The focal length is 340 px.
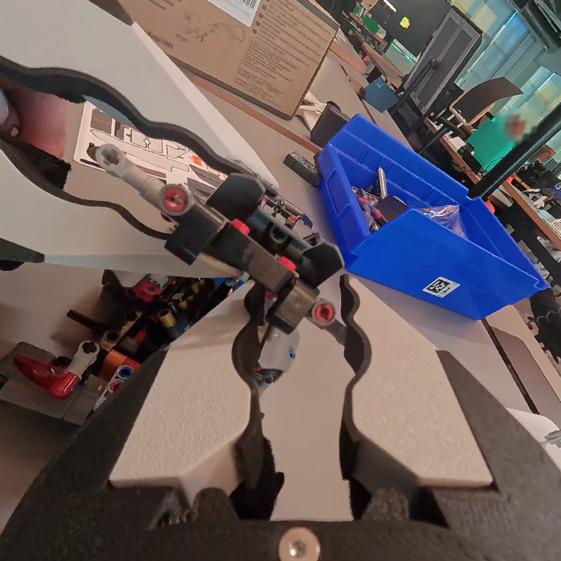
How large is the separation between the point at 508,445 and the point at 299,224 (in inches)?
4.11

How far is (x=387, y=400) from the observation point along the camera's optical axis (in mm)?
74

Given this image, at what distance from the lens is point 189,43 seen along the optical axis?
1.601 ft

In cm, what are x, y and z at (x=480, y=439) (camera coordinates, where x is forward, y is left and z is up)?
(6.4, -4.1, -3.3)

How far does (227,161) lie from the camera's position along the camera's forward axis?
0.123 m

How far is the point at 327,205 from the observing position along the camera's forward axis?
47.1cm

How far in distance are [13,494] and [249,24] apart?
1.808 feet

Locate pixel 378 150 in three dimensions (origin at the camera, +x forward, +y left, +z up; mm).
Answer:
(502, -143, 183)

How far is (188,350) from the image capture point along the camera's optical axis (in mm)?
93

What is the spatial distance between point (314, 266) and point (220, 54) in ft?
1.643

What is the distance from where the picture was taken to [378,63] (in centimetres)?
402.2

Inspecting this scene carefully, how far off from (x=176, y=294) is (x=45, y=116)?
3.52 inches

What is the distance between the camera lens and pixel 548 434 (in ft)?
1.143

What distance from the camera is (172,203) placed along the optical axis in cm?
9.3

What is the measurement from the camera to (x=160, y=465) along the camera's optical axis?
6.3 centimetres

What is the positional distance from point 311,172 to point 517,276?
0.301m

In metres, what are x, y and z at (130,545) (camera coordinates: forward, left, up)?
(0.048, 0.022, -0.038)

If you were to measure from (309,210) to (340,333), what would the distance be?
0.349 m
